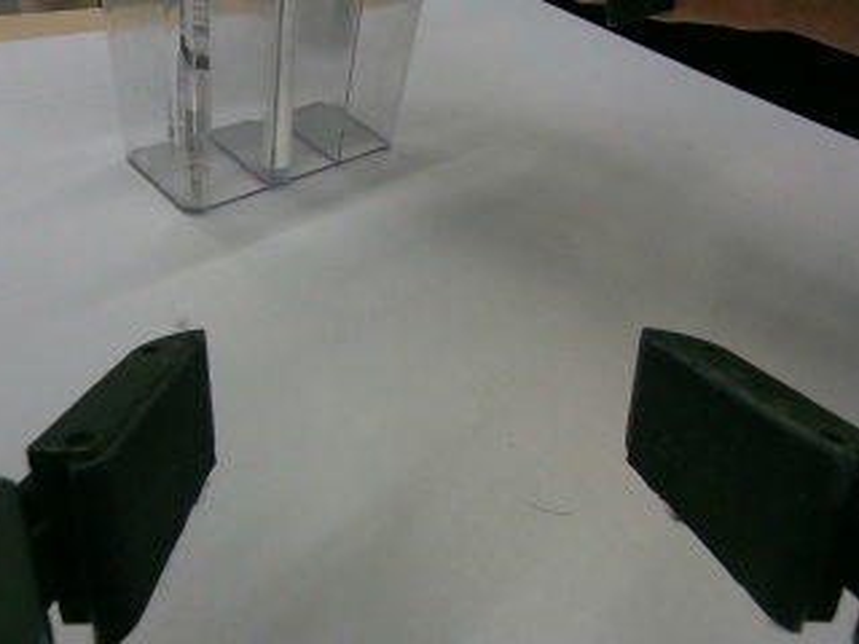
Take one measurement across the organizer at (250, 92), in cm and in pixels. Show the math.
Real span: about 13.3 cm
Edges: (119, 107), (398, 107)
Apparent span = 398 - 119 = 279 px
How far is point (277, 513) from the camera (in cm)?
16.0
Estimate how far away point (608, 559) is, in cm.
16.6
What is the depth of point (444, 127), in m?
0.349
